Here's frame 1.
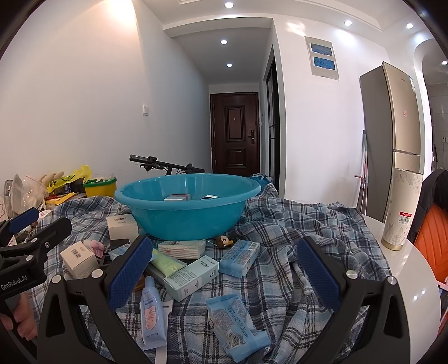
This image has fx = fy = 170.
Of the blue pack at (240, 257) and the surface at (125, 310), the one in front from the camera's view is the surface at (125, 310).
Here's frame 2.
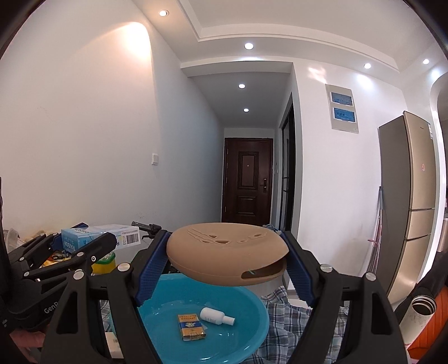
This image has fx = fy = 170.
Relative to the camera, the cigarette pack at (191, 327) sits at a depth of 30.8cm.
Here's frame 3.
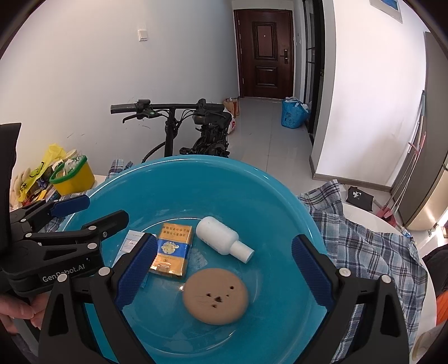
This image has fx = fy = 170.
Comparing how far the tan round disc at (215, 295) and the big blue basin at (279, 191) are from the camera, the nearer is the tan round disc.
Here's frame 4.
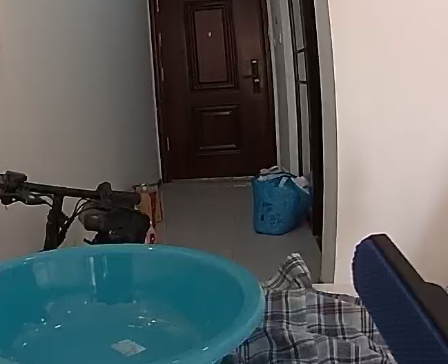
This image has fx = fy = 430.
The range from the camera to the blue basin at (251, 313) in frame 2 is 32.0cm.
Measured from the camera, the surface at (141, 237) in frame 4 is 173.3cm away.
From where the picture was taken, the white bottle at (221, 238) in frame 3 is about 23.2cm away.
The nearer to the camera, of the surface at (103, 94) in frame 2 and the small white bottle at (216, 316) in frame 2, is the small white bottle at (216, 316) in frame 2.
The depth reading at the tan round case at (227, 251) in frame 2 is 8.5cm.
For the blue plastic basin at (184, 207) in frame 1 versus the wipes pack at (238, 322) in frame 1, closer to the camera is the wipes pack.
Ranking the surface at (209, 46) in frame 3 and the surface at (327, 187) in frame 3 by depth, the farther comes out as the surface at (209, 46) in frame 3.
